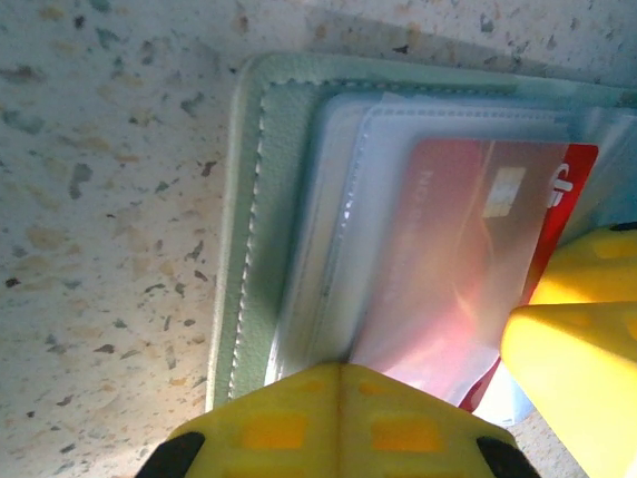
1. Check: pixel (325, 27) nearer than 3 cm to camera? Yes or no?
No.
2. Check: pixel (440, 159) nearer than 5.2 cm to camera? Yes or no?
No.
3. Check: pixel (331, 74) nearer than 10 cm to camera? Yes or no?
Yes.
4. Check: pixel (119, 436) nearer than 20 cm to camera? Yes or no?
Yes.
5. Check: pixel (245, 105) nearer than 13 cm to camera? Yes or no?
Yes.
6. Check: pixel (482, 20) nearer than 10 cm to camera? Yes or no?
Yes.
